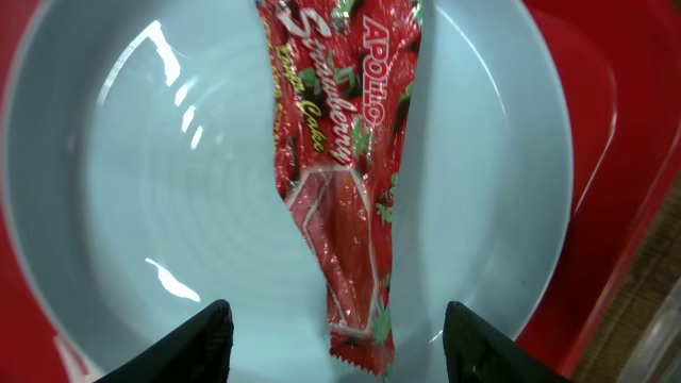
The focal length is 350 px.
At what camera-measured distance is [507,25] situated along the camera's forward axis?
0.101 meters

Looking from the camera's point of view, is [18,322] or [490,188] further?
[18,322]

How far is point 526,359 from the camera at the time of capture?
0.063 m

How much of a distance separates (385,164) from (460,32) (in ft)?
0.157

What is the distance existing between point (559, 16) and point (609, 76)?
0.027 m

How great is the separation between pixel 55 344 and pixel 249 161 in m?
0.116

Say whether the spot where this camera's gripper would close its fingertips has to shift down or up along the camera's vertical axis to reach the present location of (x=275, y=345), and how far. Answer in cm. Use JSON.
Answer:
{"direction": "down", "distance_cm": 2.5}

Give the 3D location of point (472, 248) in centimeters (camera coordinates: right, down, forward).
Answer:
(4.8, 2.0, 12.1)

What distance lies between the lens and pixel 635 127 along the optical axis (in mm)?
116

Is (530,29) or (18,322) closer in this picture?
(530,29)

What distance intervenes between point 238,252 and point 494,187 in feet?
0.312

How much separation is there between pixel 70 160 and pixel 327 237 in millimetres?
99

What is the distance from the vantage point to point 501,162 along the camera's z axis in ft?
0.375

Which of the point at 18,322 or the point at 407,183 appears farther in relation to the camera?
the point at 18,322

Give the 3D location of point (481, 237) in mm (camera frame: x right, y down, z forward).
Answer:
(50, 16, 119)

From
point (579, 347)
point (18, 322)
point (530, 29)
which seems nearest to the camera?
point (530, 29)

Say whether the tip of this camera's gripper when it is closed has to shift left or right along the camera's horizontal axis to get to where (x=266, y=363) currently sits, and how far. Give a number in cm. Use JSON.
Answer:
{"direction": "left", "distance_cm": 2.7}

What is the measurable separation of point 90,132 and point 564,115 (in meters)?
0.161

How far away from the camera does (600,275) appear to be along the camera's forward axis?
11.9 cm

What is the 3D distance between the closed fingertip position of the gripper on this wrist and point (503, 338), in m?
0.042

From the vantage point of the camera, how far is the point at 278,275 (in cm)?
13.2

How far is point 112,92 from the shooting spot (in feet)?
0.415

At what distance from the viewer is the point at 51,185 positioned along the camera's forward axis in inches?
4.85

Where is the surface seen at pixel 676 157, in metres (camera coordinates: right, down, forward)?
(0.110, -0.011, 0.111)

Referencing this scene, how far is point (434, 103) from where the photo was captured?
117 mm

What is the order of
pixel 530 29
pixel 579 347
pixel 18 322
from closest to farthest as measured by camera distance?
pixel 530 29
pixel 579 347
pixel 18 322

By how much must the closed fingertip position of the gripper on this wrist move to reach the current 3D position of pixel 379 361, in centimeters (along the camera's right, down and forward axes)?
(1.4, 2.2, 1.9)
